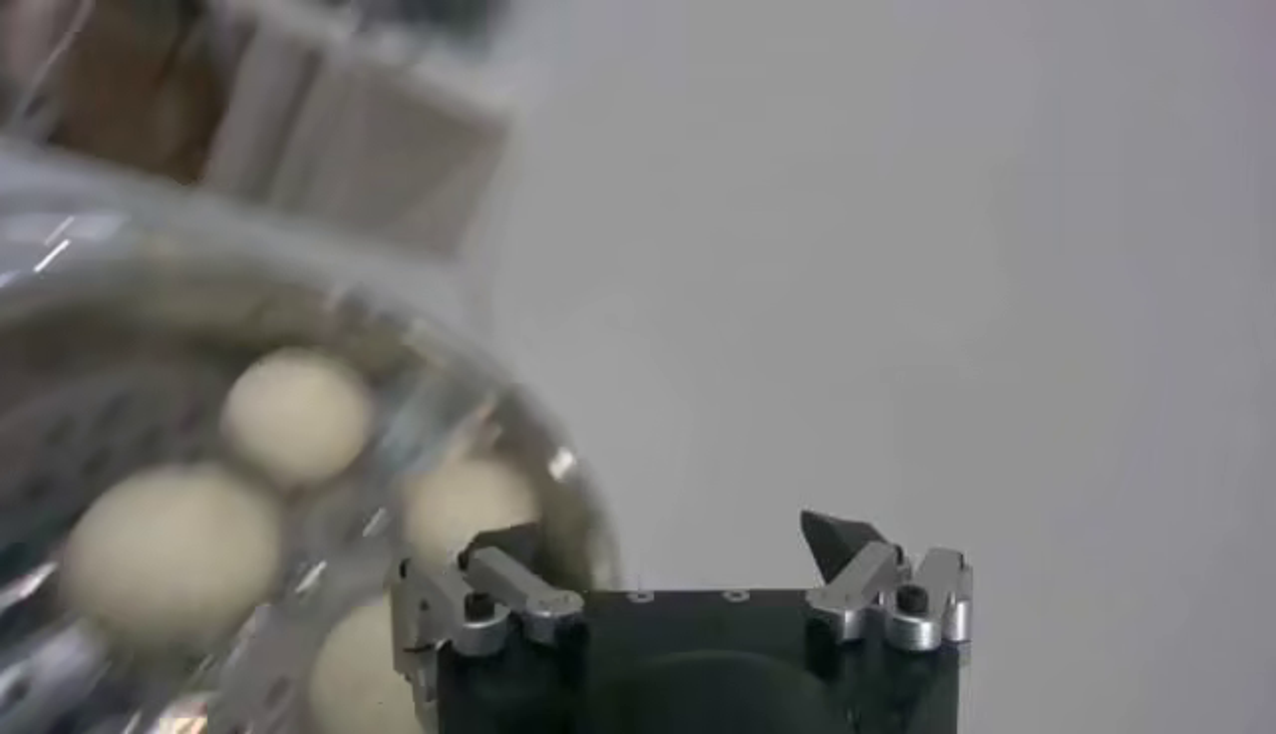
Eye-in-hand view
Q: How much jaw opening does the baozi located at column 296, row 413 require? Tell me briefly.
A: It's about 76 millimeters across.
